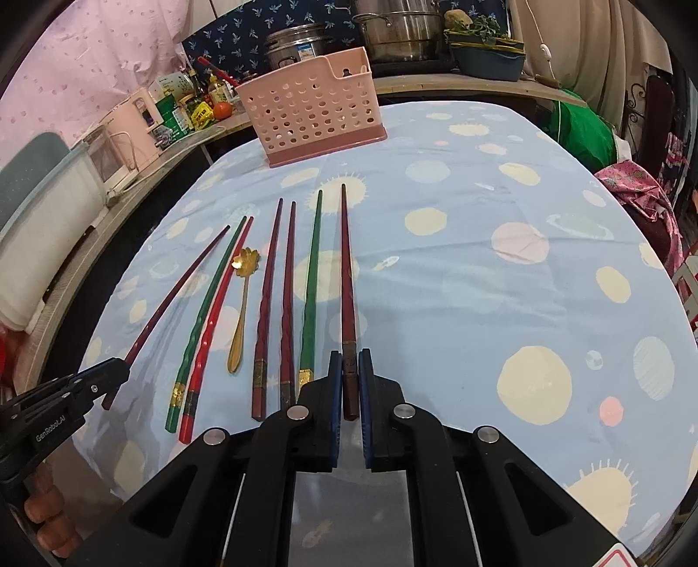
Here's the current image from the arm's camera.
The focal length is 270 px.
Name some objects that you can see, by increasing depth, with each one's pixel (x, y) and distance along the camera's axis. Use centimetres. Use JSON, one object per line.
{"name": "green chopstick", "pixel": [307, 356], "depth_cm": 16.1}
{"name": "green chopstick", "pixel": [179, 386], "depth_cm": 16.9}
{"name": "gold spoon", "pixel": [246, 264], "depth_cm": 22.6}
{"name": "pink plastic basket", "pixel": [319, 105], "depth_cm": 30.1}
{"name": "red tomato", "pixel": [222, 111], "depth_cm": 74.2}

